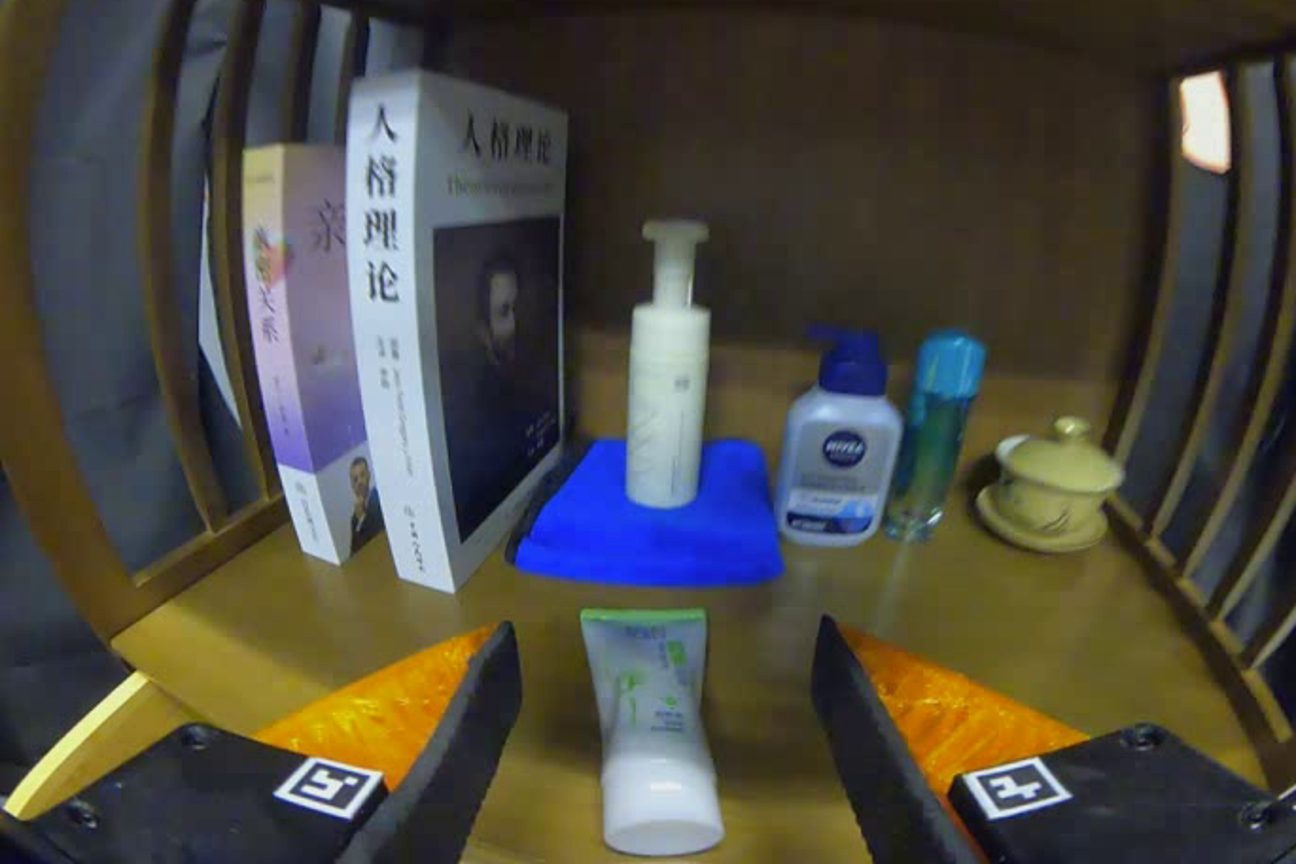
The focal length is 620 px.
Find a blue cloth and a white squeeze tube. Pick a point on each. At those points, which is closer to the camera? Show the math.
Blue cloth: at (602, 541), depth ~ 29.9 cm
White squeeze tube: at (661, 821), depth ~ 13.0 cm
Comparison: 13.0 < 29.9
Closer to the camera: white squeeze tube
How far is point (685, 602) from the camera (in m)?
0.29
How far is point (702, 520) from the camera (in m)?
0.32
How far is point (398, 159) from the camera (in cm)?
20.7
